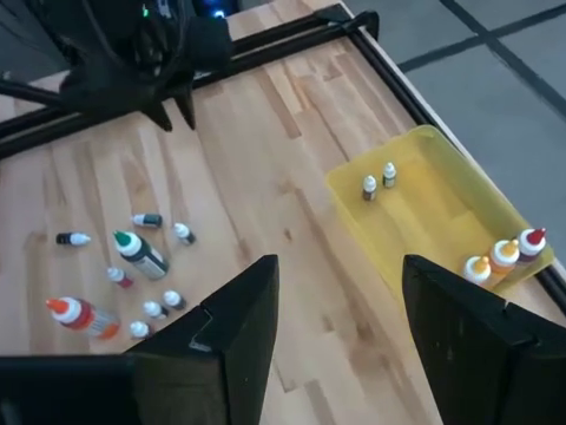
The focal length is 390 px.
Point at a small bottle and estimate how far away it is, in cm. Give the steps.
Pixel: (77, 314)
Edge pixels: (76, 329), (87, 302)
Apparent size = √((87 − 76)² + (329 − 302)²) = 29 px
Real size ≈ 3.3 cm
Depth = focal length × real size ÷ apparent size = 390 × 3.3 ÷ 29 = 44.4 cm
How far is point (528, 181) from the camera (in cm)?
155.8
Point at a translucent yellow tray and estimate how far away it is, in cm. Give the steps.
Pixel: (439, 217)
Edge pixels: (361, 244), (474, 169)
Apparent size = √((474 − 361)² + (244 − 169)²) = 136 px
Real size ≈ 19.6 cm
Depth = focal length × real size ÷ apparent size = 390 × 19.6 ÷ 136 = 56.2 cm
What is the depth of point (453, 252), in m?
0.54
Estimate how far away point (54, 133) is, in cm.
69.9
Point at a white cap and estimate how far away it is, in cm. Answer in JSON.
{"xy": [370, 183], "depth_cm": 55.9}
